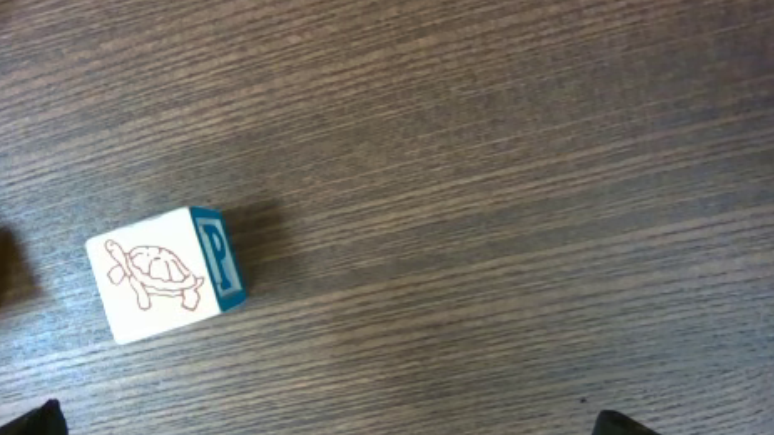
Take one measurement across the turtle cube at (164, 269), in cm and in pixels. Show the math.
Physical span ≈ 2.9 cm
Edges: (149, 220), (183, 325)
Span in the image = √((183 − 149)² + (325 − 220)²) = 110 px
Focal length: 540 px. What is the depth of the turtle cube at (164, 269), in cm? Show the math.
Depth = focal length × physical span / span in the image = 540 × 2.9 / 110 = 14.2 cm
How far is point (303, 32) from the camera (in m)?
0.169
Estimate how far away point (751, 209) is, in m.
0.157
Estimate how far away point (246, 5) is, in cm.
17.1
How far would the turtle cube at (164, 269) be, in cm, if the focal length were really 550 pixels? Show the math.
Depth = focal length × physical span / span in the image = 550 × 2.9 / 110 = 14.5 cm
